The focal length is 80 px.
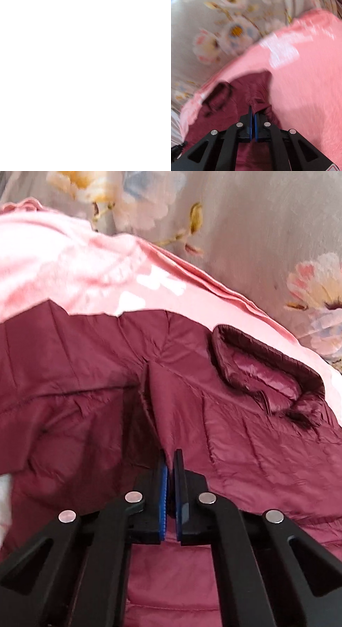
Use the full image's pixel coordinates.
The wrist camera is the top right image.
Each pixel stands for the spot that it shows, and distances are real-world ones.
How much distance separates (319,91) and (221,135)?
0.159 meters

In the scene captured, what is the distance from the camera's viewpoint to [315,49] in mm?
164

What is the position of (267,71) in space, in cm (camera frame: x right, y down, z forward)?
(3.1, -3.8, 21.6)

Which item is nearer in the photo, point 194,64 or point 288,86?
point 288,86

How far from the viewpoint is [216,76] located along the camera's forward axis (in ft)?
1.588

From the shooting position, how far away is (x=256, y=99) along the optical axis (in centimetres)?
13.4

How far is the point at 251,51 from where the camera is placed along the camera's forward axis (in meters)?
0.383

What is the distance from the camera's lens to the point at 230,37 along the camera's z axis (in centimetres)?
33.9

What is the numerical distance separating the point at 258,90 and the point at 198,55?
39.3cm

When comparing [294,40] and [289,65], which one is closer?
[289,65]

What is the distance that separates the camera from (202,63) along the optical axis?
0.380m

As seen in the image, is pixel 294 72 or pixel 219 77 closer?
pixel 294 72

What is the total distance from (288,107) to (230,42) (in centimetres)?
39.4

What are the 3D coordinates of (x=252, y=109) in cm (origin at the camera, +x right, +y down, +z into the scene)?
(-0.6, 3.3, 10.9)

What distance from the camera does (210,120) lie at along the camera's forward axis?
0.843ft

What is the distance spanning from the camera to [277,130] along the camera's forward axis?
66 mm

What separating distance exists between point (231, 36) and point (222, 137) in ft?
1.367
